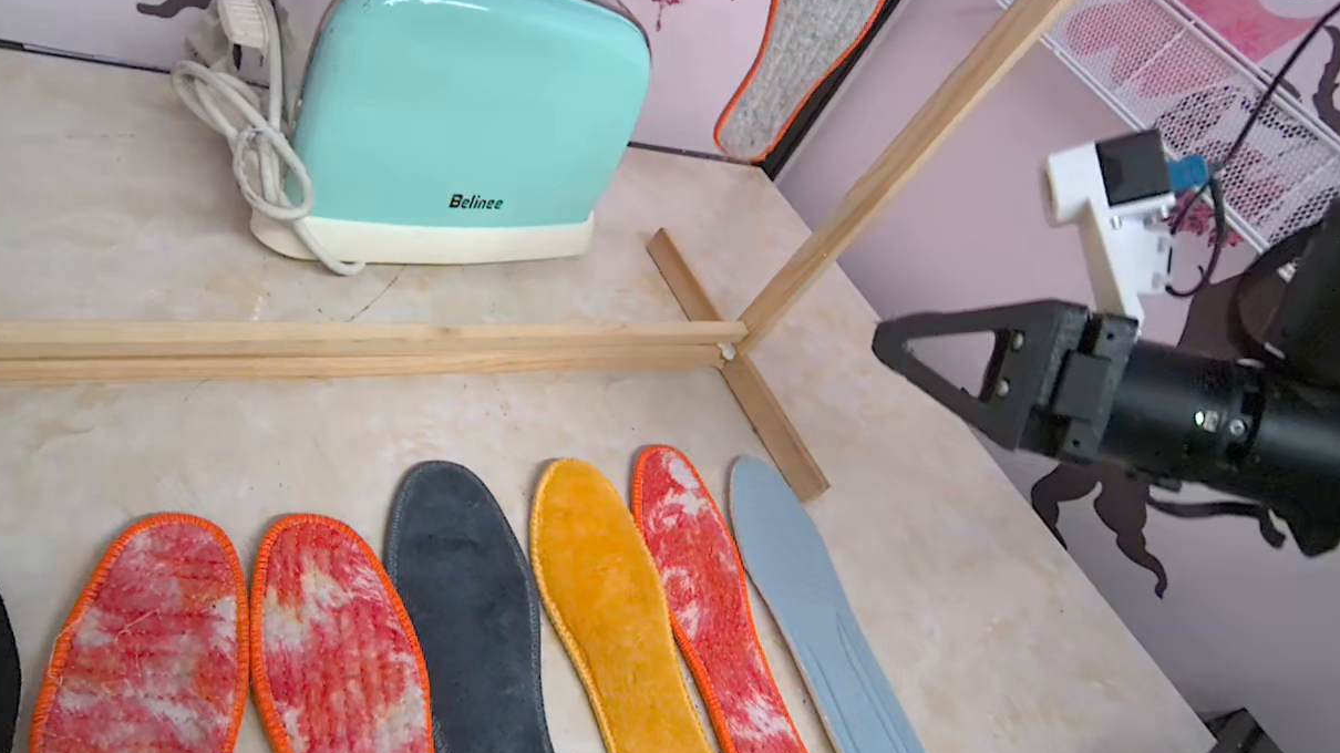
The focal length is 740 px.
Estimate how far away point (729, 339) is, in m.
0.625
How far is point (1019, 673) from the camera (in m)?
0.561
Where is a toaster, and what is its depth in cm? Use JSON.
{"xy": [460, 58], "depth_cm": 43.1}
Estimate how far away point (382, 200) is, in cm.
47.8
